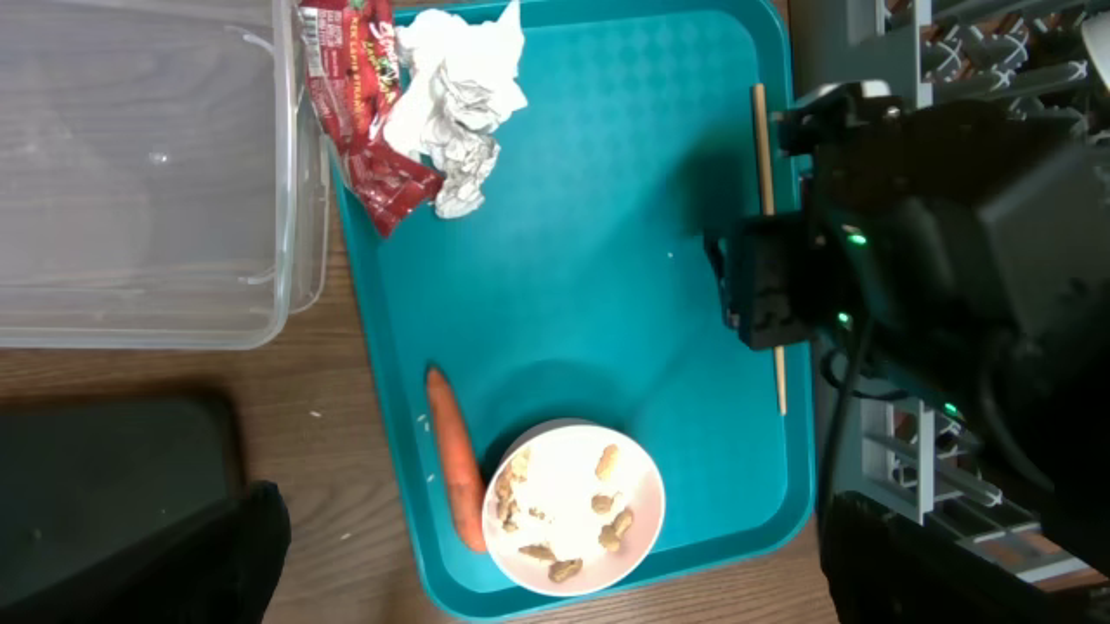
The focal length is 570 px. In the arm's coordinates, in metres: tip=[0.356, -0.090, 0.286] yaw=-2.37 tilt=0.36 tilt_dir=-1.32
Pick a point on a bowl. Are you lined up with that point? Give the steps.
Bowl: pixel (564, 444)
Going straight down, the gripper lands at: (474, 301)
Gap right in the image ~ 0.059 m
Gap up in the image ~ -0.100 m
Image right, in the arm's axes = (cos(yaw), sin(yaw)) = (cos(-2.37), sin(-2.37)) = (-0.717, -0.697)
Image up, in the arm's axes = (-sin(yaw), cos(yaw)) = (0.697, -0.717)
Move = gap right * image right + gap up * image up = 0.059 * (-0.717, -0.697) + (-0.100) * (0.697, -0.717) = (-0.112, 0.031) m
Goal = tip + move = (0.356, -0.090) + (-0.112, 0.031) = (0.244, -0.059) m
Length of the move = sqrt((-0.112)**2 + 0.031**2) = 0.116 m
Lined up (within 0.02 m)? 0.116 >= 0.02, so no
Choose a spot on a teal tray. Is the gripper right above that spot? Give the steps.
Teal tray: pixel (548, 293)
Going straight down, the gripper lands at: (474, 301)
Gap right in the image ~ 0.049 m
Gap up in the image ~ 0.004 m
Image right, in the arm's axes = (cos(yaw), sin(yaw)) = (cos(-2.37), sin(-2.37)) = (-0.717, -0.697)
Image up, in the arm's axes = (-sin(yaw), cos(yaw)) = (0.697, -0.717)
Move = gap right * image right + gap up * image up = 0.049 * (-0.717, -0.697) + 0.004 * (0.697, -0.717) = (-0.032, -0.037) m
Goal = tip + move = (0.356, -0.090) + (-0.032, -0.037) = (0.324, -0.127) m
Length of the move = sqrt((-0.032)**2 + (-0.037)**2) = 0.049 m
Lined up (within 0.02 m)? 0.049 >= 0.02, so no
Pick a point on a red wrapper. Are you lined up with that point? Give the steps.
Red wrapper: pixel (349, 37)
Going straight down, the gripper lands at: (474, 301)
Gap right in the image ~ -0.070 m
Gap up in the image ~ 0.152 m
Image right, in the arm's axes = (cos(yaw), sin(yaw)) = (cos(-2.37), sin(-2.37)) = (-0.717, -0.697)
Image up, in the arm's axes = (-sin(yaw), cos(yaw)) = (0.697, -0.717)
Move = gap right * image right + gap up * image up = -0.070 * (-0.717, -0.697) + 0.152 * (0.697, -0.717) = (0.156, -0.060) m
Goal = tip + move = (0.356, -0.090) + (0.156, -0.060) = (0.512, -0.150) m
Length of the move = sqrt(0.156**2 + (-0.060)**2) = 0.167 m
Lined up (within 0.02 m)? 0.167 >= 0.02, so no
